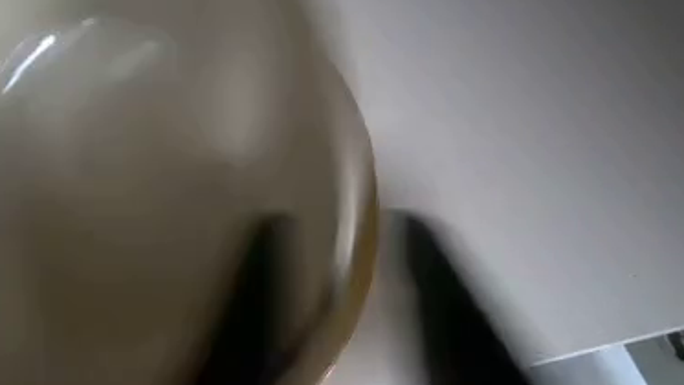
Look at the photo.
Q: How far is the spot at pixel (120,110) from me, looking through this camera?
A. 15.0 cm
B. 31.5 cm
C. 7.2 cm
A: A
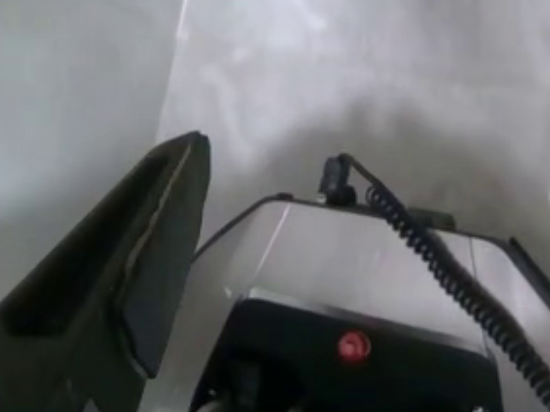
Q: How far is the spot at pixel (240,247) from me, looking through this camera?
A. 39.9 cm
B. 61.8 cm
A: B
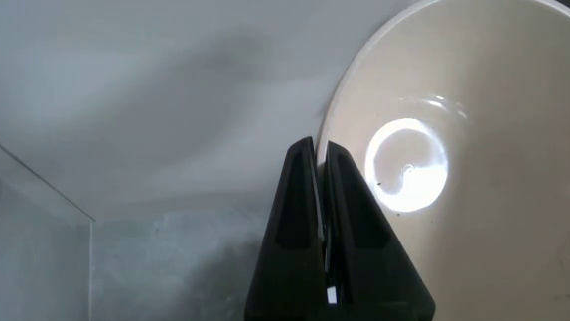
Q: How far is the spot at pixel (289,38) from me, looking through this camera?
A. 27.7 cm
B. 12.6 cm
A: A
